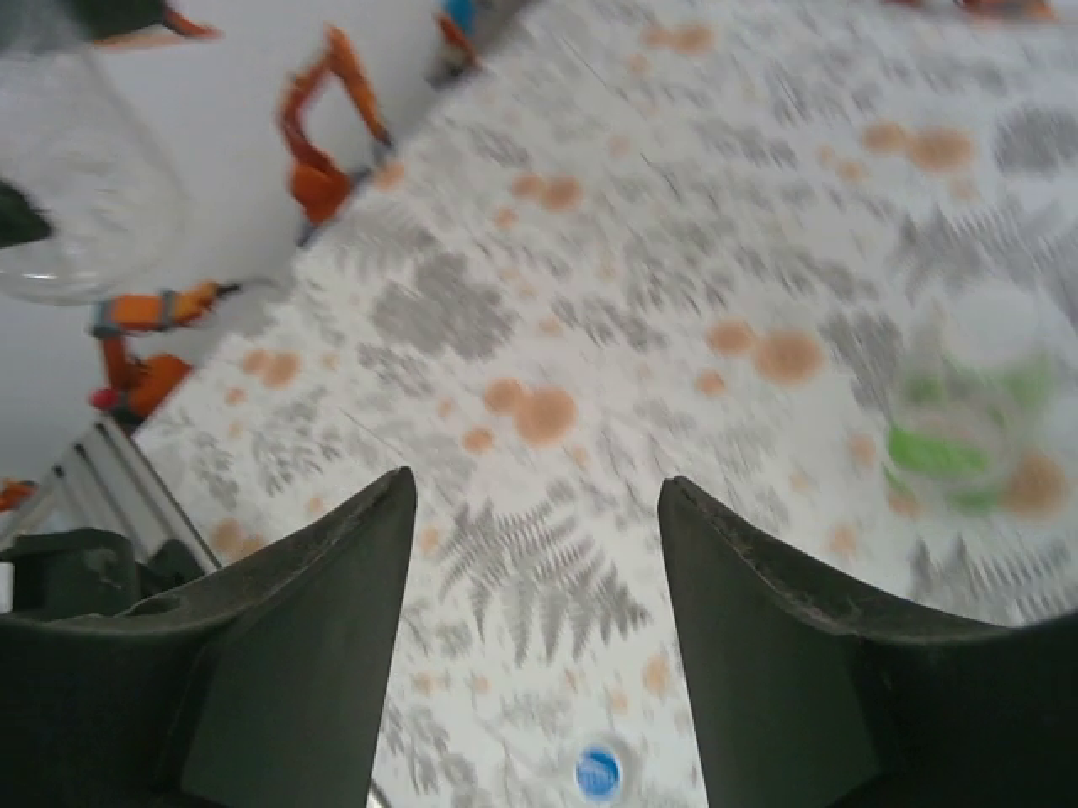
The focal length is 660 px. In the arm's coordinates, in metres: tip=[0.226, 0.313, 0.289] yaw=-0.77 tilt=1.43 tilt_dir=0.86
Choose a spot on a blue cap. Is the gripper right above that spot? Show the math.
Blue cap: pixel (593, 773)
Going straight down, the gripper lands at: (721, 675)
Offset right in the picture ≈ -0.076 m
Offset up in the picture ≈ -0.048 m
Picture right, in the arm's axes = (cos(yaw), sin(yaw)) = (cos(-0.77), sin(-0.77)) = (0.718, -0.696)
Picture up, in the arm's axes = (-sin(yaw), cos(yaw)) = (0.696, 0.718)
Move = offset right · picture right + offset up · picture up = -0.076 · (0.718, -0.696) + (-0.048) · (0.696, 0.718) = (-0.088, 0.018) m
Goal = tip + move = (0.226, 0.313) + (-0.088, 0.018) = (0.138, 0.331) m
Length of the move = √((-0.088)² + 0.018²) = 0.090 m
Lined up (within 0.02 m)? 0.090 ≥ 0.02, so no
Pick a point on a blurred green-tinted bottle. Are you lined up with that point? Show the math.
Blurred green-tinted bottle: pixel (964, 413)
Going straight down, the gripper lands at: (721, 675)
Offset right in the picture ≈ 0.128 m
Offset up in the picture ≈ 0.077 m
Picture right, in the arm's axes = (cos(yaw), sin(yaw)) = (cos(-0.77), sin(-0.77)) = (0.718, -0.696)
Picture up, in the arm's axes = (-sin(yaw), cos(yaw)) = (0.696, 0.718)
Move = offset right · picture right + offset up · picture up = 0.128 · (0.718, -0.696) + 0.077 · (0.696, 0.718) = (0.145, -0.034) m
Goal = tip + move = (0.226, 0.313) + (0.145, -0.034) = (0.371, 0.279) m
Length of the move = √(0.145² + (-0.034)²) = 0.149 m
Lined up (within 0.02 m)? 0.149 ≥ 0.02, so no
